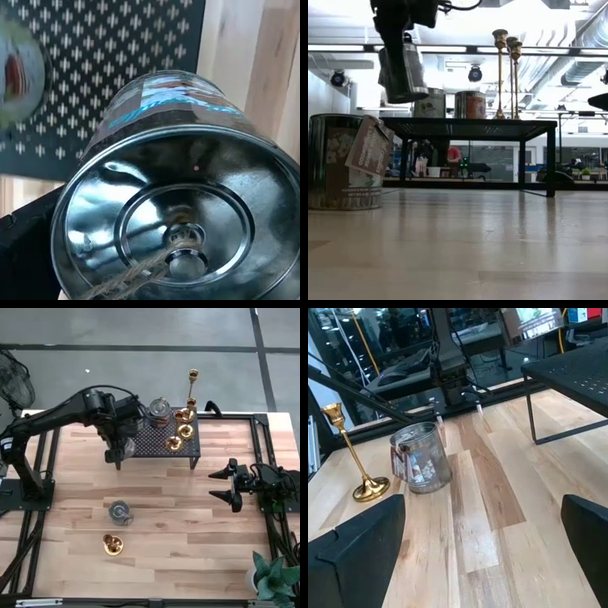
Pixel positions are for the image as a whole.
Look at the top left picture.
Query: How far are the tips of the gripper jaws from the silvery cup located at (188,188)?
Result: 40 millimeters
